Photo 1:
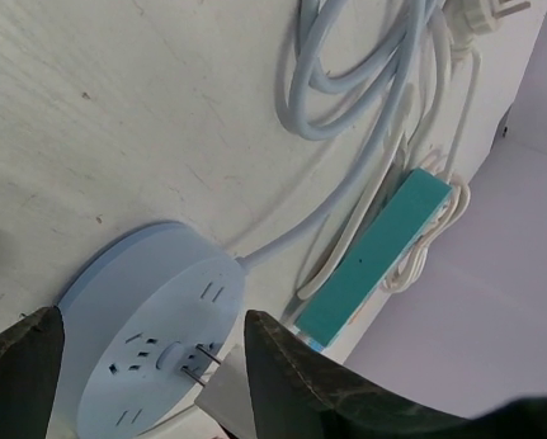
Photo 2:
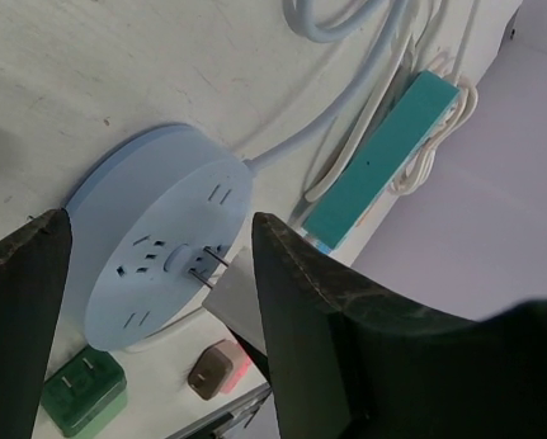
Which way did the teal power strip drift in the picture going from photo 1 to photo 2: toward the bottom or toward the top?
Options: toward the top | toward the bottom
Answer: toward the top
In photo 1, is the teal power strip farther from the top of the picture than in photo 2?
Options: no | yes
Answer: yes
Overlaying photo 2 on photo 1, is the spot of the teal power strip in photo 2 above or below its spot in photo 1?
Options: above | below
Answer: above
